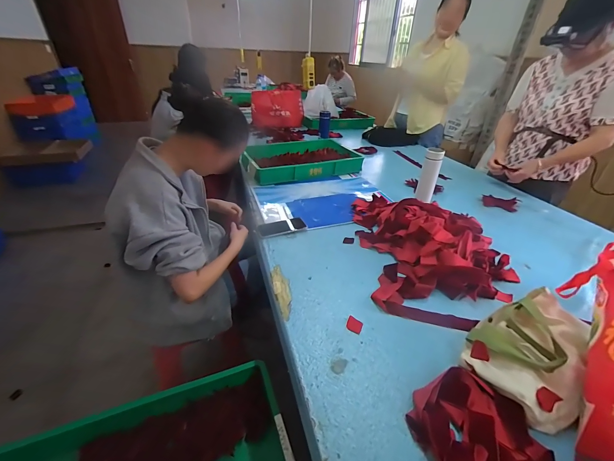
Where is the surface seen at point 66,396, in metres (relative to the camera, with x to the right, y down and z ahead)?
(-0.978, 0.673, 1.138)

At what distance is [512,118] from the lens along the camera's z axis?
4.432 feet

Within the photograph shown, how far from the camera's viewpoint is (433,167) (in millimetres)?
1055

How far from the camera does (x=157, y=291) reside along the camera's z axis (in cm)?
81.8

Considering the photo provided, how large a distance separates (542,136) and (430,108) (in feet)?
2.371

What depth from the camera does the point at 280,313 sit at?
649 mm

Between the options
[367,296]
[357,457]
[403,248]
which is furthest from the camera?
[403,248]

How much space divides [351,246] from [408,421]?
510mm

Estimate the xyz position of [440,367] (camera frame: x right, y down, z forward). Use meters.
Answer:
(0.255, 0.260, 0.534)

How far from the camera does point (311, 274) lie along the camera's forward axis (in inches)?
29.96

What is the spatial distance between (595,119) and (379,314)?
1235 mm

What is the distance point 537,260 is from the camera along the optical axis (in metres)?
0.860

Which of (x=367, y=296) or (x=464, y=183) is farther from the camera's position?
(x=464, y=183)

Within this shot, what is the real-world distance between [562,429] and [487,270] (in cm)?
37.4

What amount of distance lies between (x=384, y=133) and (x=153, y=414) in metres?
1.953

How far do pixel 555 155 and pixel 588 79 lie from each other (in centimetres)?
29.1

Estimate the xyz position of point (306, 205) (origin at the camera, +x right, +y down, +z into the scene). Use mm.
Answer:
(-3, -98, 1102)

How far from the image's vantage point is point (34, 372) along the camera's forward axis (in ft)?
3.863

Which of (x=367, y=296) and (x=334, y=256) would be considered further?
(x=334, y=256)

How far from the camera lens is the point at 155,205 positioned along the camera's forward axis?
24.89 inches

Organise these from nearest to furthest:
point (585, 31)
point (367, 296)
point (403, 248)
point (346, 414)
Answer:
point (346, 414), point (367, 296), point (403, 248), point (585, 31)

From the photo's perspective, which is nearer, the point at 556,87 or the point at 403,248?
the point at 403,248

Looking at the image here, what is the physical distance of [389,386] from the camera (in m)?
0.507
